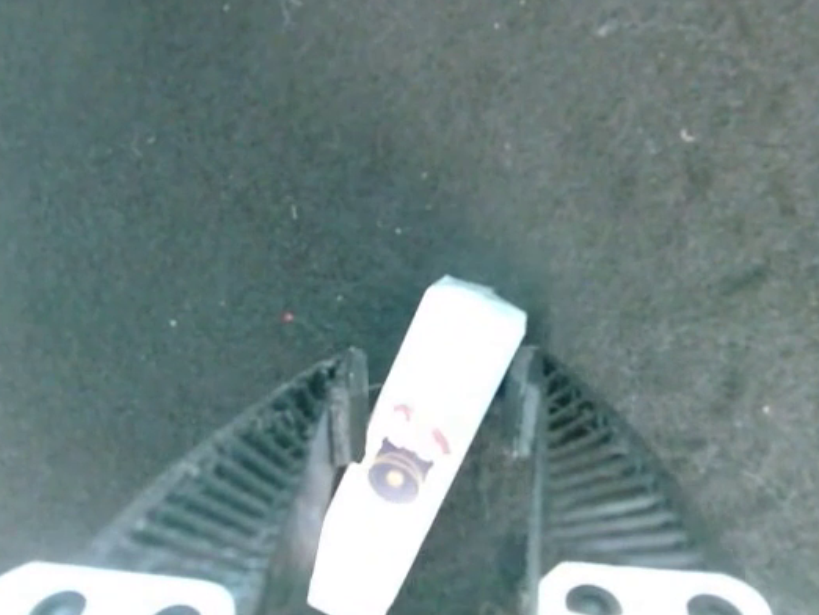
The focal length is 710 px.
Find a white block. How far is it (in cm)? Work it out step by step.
Position in the image: (433, 432)
Edge pixels: (327, 613), (488, 288)
Size in pixels = √((488 − 327)² + (613 − 288)²) = 363 px
Actual size ≈ 6.9 cm
Distance = focal length × actual size ÷ size in pixels = 710 × 6.9 ÷ 363 = 13.5 cm
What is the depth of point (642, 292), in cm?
12.4
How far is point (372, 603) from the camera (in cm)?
13.5
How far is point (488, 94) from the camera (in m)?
0.122
